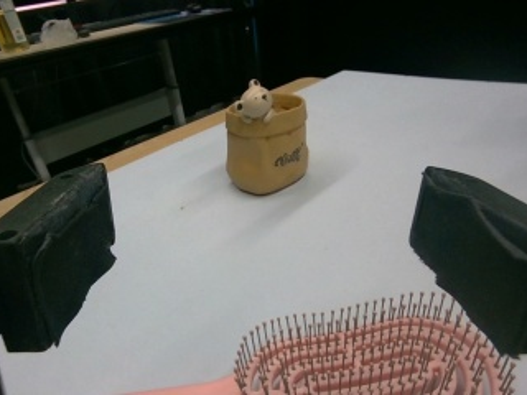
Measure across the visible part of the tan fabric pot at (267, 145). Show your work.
True size ~ 7.5 cm
Edge pixels: (228, 144), (305, 144)
Apparent size = 305 - 228 = 77 px
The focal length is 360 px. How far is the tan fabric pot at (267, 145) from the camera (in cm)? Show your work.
Distance from the camera = focal length * true size / apparent size = 360 * 7.5 / 77 = 35.1 cm
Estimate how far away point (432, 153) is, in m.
0.38
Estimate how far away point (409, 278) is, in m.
0.24
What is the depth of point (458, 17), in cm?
72.5
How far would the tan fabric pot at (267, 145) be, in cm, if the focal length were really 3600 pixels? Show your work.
Distance from the camera = focal length * true size / apparent size = 3600 * 7.5 / 77 = 350.6 cm
